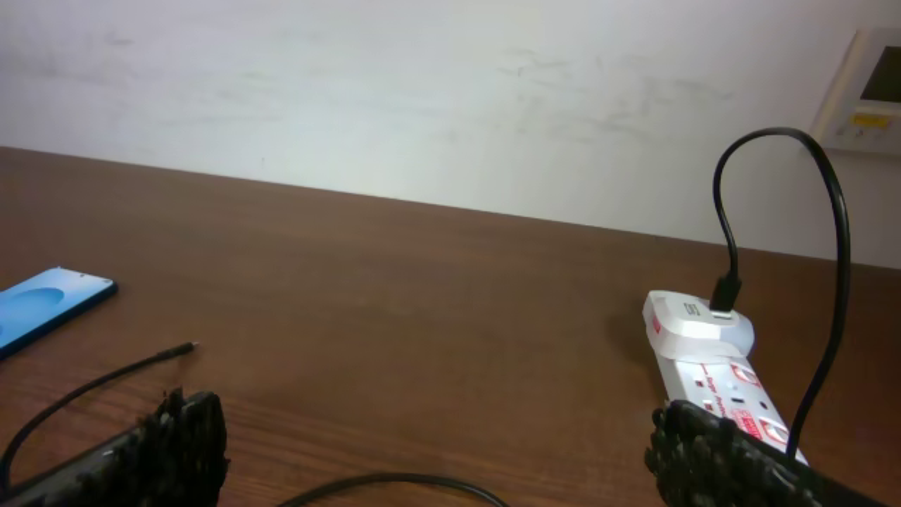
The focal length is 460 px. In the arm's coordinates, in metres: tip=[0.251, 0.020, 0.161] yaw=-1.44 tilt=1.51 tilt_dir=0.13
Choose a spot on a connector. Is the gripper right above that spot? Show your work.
Connector: pixel (185, 349)
Where the gripper would land: below the picture
Offset right in the picture ≈ -0.189 m
Offset up in the picture ≈ 0.200 m
Picture right, in the arm's axes = (cos(yaw), sin(yaw)) = (cos(-1.44), sin(-1.44)) = (0.130, -0.991)
Picture up, in the arm's axes = (-sin(yaw), cos(yaw)) = (0.991, 0.130)
Move = offset right × picture right + offset up × picture up = -0.189 × (0.130, -0.991) + 0.200 × (0.991, 0.130) = (0.174, 0.213) m
Target = tip + move = (0.251, 0.020) + (0.174, 0.213) = (0.425, 0.233) m
Distance to move = √(0.174² + 0.213²) = 0.275 m
Lined up (within 0.02 m)? 0.275 ≥ 0.02, so no
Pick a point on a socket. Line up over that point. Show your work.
Socket: pixel (711, 368)
Where the gripper would land: below the picture
Offset right in the picture ≈ 0.205 m
Offset up in the picture ≈ 0.190 m
Picture right, in the arm's axes = (cos(yaw), sin(yaw)) = (cos(-1.44), sin(-1.44)) = (0.130, -0.991)
Picture up, in the arm's axes = (-sin(yaw), cos(yaw)) = (0.991, 0.130)
Move = offset right × picture right + offset up × picture up = 0.205 × (0.130, -0.991) + 0.190 × (0.991, 0.130) = (0.215, -0.178) m
Target = tip + move = (0.251, 0.020) + (0.215, -0.178) = (0.466, -0.158) m
Distance to move = √(0.215² + (-0.178)²) = 0.279 m
Lined up before the move (within 0.02 m)? 0.279 ≥ 0.02, so no
